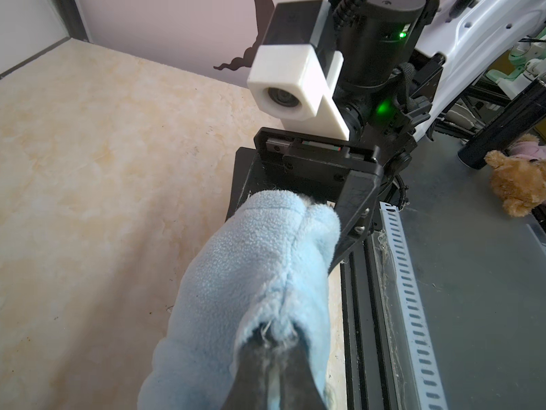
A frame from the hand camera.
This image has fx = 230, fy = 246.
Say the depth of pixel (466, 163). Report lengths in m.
0.621 m

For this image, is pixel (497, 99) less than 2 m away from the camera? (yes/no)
yes

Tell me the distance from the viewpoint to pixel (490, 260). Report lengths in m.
0.453 m

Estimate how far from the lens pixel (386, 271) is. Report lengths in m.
0.388 m

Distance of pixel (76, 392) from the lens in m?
0.238 m

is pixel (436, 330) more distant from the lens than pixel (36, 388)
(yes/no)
yes

